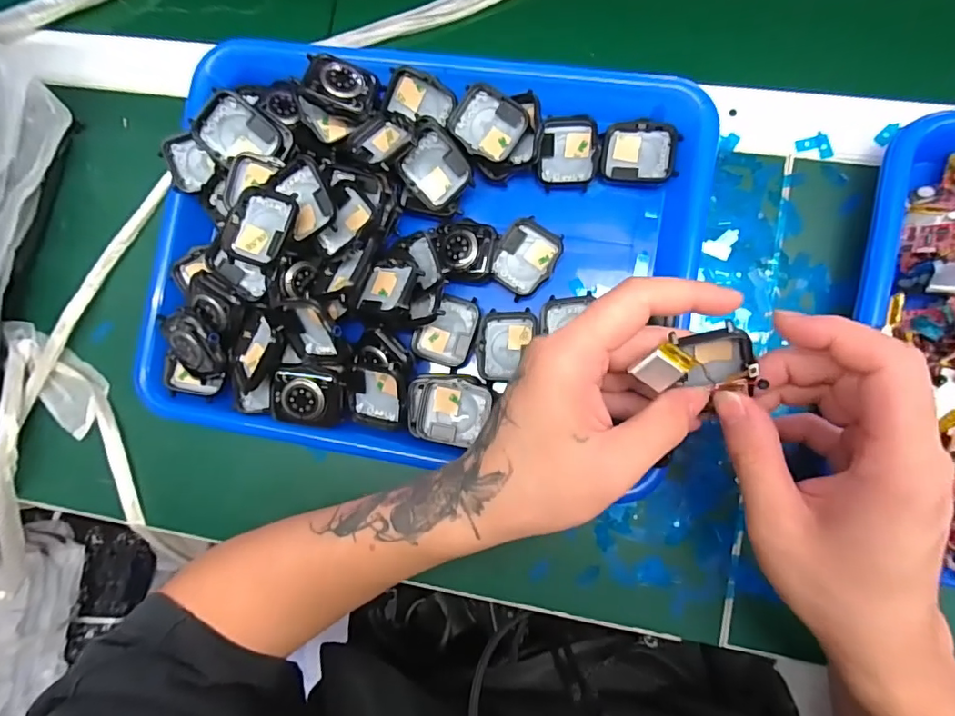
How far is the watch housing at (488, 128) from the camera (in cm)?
31.7
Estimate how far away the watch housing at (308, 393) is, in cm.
30.4
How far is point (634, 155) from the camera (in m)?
0.311
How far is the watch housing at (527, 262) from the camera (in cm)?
32.3
